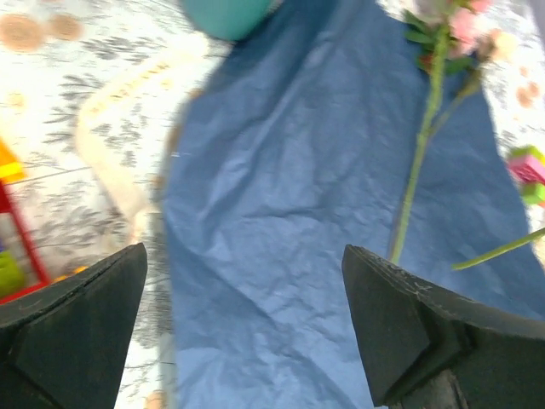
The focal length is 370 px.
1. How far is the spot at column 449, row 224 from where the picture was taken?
around 51.7 centimeters
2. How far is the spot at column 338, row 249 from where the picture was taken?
around 43.3 centimeters
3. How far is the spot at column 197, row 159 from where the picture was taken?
around 34.5 centimeters
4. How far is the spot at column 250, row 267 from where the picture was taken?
around 38.3 centimeters
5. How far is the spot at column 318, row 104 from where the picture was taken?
around 42.6 centimeters
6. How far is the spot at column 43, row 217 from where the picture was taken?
around 30.7 centimeters
